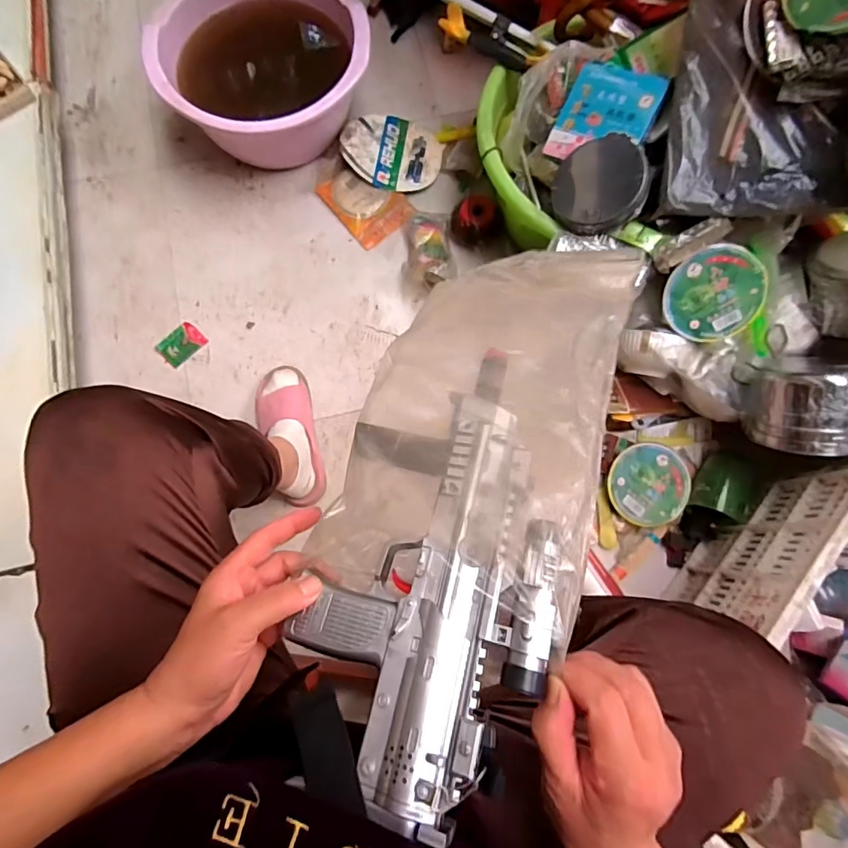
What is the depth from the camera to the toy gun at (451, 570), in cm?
33.5
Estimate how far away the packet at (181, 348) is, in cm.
92.8
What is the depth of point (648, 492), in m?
0.82
